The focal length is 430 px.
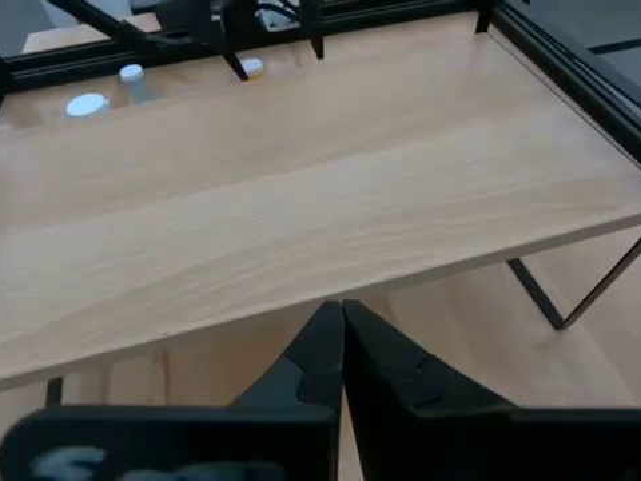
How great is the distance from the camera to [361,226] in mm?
225

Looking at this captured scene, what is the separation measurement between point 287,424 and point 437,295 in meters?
0.349

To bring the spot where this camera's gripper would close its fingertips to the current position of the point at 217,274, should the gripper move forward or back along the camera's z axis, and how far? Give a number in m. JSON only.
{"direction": "forward", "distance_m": 0.100}

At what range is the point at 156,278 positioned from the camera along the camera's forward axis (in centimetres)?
21.0

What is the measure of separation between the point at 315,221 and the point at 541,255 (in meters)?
0.251

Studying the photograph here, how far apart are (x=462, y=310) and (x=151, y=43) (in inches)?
21.42

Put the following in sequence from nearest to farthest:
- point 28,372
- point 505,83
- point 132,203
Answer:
point 28,372, point 132,203, point 505,83

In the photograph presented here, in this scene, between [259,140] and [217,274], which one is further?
[259,140]

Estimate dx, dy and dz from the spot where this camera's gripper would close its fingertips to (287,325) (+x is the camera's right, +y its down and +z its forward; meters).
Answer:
(-0.032, 0.051, 0.243)

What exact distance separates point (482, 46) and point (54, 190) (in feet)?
1.027

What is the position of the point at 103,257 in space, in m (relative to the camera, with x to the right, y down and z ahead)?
(-0.114, 0.009, 0.219)

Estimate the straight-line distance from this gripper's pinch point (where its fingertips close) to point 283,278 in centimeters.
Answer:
10.0

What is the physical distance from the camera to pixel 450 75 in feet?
1.003

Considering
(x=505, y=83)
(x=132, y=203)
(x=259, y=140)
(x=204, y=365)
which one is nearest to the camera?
(x=132, y=203)

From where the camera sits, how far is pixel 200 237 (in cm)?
22.5

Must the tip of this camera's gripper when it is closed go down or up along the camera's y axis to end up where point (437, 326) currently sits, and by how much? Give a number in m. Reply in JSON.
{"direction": "down", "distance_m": 0.050}

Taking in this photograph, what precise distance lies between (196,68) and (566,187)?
20.65 inches

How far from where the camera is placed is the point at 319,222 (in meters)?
0.228

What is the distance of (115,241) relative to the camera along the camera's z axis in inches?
8.87

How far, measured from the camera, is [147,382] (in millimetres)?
325

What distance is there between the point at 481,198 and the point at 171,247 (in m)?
0.166

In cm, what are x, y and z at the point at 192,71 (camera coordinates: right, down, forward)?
(-18.1, -23.9, 60.1)

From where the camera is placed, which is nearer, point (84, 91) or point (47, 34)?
point (84, 91)

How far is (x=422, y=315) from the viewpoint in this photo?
35.6 centimetres

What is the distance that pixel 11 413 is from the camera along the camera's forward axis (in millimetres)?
311

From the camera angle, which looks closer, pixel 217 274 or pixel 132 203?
pixel 217 274

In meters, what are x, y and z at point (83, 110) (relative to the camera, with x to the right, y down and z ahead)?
(-0.234, -0.129, 0.411)
